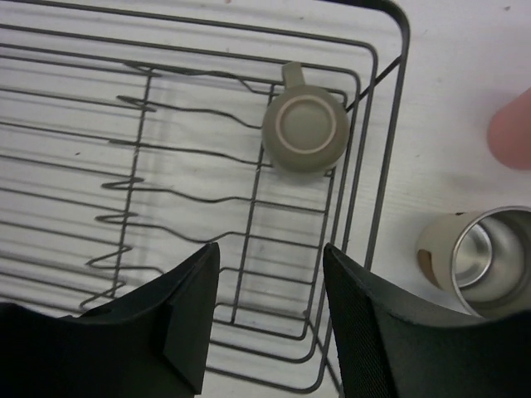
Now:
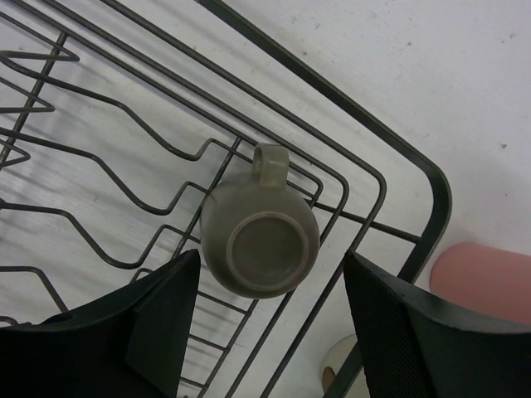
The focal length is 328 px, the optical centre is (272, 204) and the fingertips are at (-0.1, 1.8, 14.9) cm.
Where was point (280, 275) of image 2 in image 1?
[322, 138]
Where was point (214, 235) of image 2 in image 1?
[269, 137]
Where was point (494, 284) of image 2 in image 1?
out of view
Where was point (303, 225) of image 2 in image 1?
[322, 97]
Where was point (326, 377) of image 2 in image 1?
[423, 261]
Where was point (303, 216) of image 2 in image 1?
[320, 93]
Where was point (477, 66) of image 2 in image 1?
out of view
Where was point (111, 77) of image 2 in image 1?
[184, 88]
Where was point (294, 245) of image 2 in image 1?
[322, 112]
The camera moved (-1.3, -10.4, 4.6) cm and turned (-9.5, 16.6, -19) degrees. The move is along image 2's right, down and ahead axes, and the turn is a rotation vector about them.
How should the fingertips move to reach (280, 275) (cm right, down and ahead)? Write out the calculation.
Same point in image 1: (322, 138)
Lens distortion: small
Without the rotation = (322, 138) rotated by (9.5, -16.6, 19) degrees = (257, 86)
Shift in y = 86 - 275 = -189 px
Pixels from centre = 86 - 204 = -118 px
Depth = (focal length * move down - pixels from centre * move ahead) / shift = (328 * (-10.4) - (-118) * 4.6) / (-189) = (-3411.2 - (-542.8)) / (-189) = -2868.4 / (-189) = 15.2 cm
Right of the camera = (x - centre x) * depth / focal length = (280 - 272) * 15.2 / 328 = 0.4 cm
Down from the camera = (y - centre y) * depth / focal length = (275 - 204) * 15.2 / 328 = 3.3 cm
Offset = (right, down, depth) - fingertips = (0.4, 3.3, 15.2) - (-0.1, 1.8, 14.9) = (0.5, 1.5, 0.3) cm
Would the fingertips close on that exact spot? maybe
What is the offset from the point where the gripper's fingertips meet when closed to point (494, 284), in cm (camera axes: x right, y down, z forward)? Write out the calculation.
Same point in image 1: out of view, so can't triangulate
Depth by eye ≈ 20.5 cm
Right of the camera ≈ 14.2 cm
Down from the camera ≈ 5.1 cm
Offset = (right, down, depth) - fingertips = (14.2, 5.1, 20.5) - (-0.1, 1.8, 14.9) = (14.3, 3.3, 5.6) cm
Would the fingertips close on that exact spot? no
